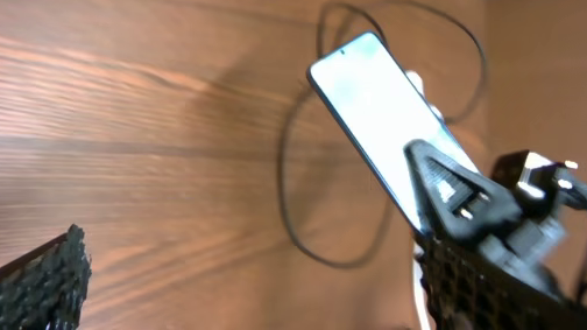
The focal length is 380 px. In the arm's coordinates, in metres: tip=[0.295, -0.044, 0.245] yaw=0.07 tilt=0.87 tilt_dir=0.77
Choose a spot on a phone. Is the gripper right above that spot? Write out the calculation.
Phone: pixel (384, 116)
Going straight down, the gripper lands at: (31, 179)
Error right in the image: about 0.213 m
Error up in the image: about 0.052 m
Image right, in the arm's axes = (cos(yaw), sin(yaw)) = (cos(0.07), sin(0.07)) = (0.998, 0.070)
Image up, in the arm's axes = (-sin(yaw), cos(yaw)) = (-0.070, 0.998)
Move = error right * image right + error up * image up = 0.213 * (0.998, 0.070) + 0.052 * (-0.070, 0.998) = (0.209, 0.067) m
New position = tip + move = (0.295, -0.044) + (0.209, 0.067) = (0.504, 0.023) m
Length of the move = sqrt(0.209^2 + 0.067^2) = 0.219 m
Lined up (within 0.02 m)? 0.219 >= 0.02, so no
